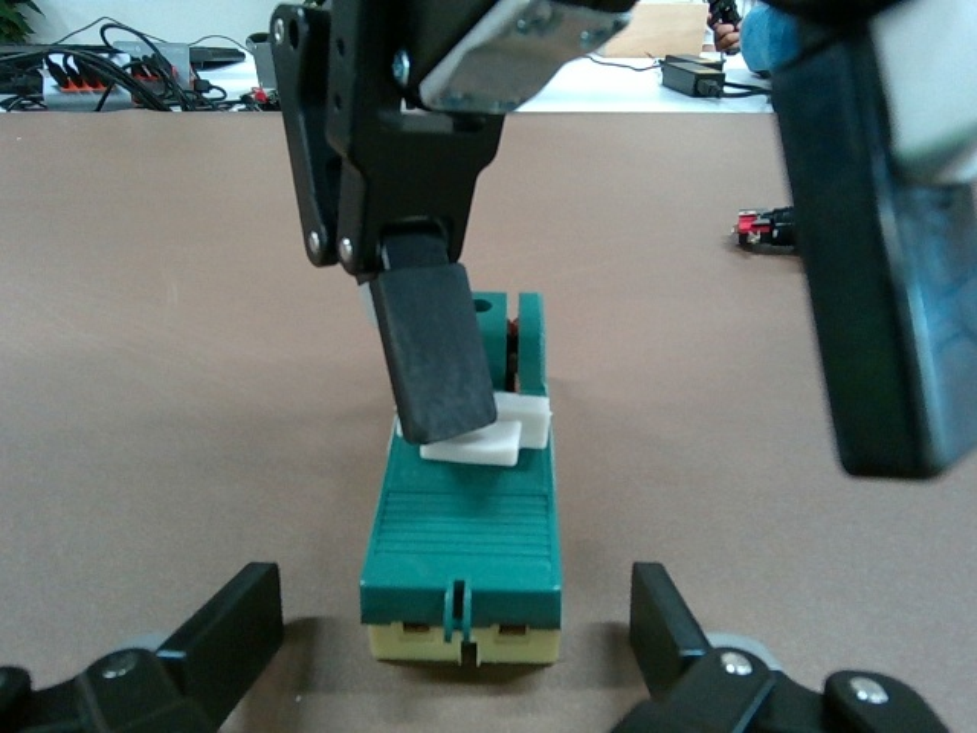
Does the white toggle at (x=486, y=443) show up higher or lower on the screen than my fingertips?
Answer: The white toggle at (x=486, y=443) is higher in the image.
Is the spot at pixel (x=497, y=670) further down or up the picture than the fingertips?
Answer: The spot at pixel (x=497, y=670) is further down in the picture.
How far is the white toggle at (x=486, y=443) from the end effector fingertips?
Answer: The white toggle at (x=486, y=443) sits 51 mm from the gripper's fingertips.
